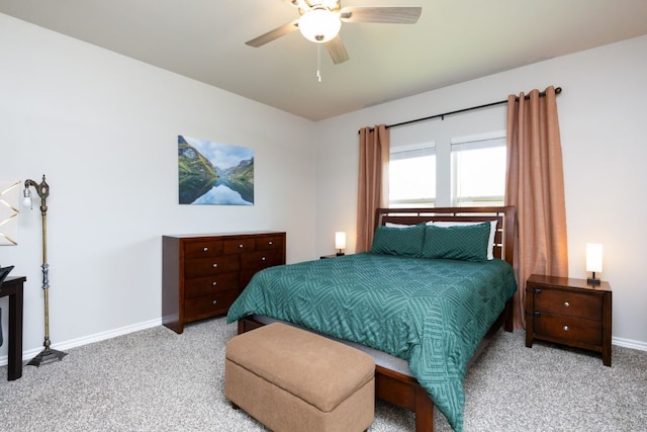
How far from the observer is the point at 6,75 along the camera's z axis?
8.05 ft

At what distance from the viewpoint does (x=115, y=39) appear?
2785 millimetres

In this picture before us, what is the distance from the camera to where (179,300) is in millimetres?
3088

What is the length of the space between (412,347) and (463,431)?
23.1 inches

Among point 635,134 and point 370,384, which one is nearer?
point 370,384

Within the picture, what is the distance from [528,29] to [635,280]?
2.41 metres

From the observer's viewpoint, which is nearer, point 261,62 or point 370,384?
point 370,384

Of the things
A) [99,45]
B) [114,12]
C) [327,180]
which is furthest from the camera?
[327,180]

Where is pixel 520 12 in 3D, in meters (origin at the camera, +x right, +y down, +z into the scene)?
(1.53, -1.58, 2.39)

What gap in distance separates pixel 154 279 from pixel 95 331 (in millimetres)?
666

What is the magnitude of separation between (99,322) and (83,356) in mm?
412

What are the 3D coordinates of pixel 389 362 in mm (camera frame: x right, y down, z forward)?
(373, 826, 1732)

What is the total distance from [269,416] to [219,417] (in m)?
0.41

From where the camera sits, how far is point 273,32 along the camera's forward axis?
2.11 metres

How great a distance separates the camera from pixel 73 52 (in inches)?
109

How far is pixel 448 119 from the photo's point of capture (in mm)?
3811

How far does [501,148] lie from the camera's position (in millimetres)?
3482

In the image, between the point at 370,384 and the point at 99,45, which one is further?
the point at 99,45

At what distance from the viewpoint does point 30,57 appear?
2.55 metres

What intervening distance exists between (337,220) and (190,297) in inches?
98.7

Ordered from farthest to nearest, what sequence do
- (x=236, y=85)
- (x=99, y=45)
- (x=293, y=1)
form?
(x=236, y=85), (x=99, y=45), (x=293, y=1)

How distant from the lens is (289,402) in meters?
1.50

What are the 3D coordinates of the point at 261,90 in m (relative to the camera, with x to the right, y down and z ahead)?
(-0.79, -1.60, 3.91)
